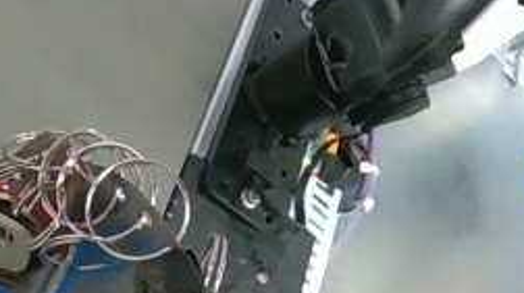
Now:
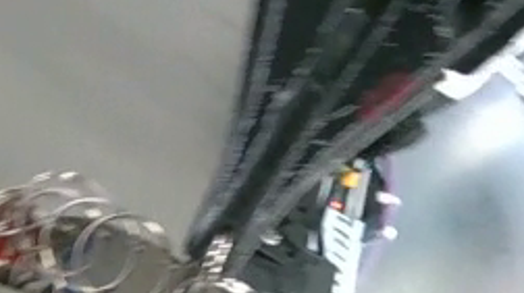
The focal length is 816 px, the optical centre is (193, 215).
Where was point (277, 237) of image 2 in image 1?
[257, 201]
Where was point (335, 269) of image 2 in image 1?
[314, 238]
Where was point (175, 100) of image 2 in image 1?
[159, 45]
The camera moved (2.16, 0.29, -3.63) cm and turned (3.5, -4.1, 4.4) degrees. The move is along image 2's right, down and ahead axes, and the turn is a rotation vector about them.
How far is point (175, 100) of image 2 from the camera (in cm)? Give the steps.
Match in image 1: (159, 45)
Lens distortion: small
Without the rotation = (159, 45) rotated by (-3.5, 4.1, -4.4) degrees = (207, 97)
Parallax in x = 207 - 175 = 32 px
Pixels from centre = 207 - 193 = 14 px
Depth = (focal length · move right - pixels from centre · move ahead) / parallax = (816 · 2.16 - 14 · (-3.63)) / 32 = (1762.56 - (-50.82)) / 32 = 1813.38 / 32 = 56.7 cm
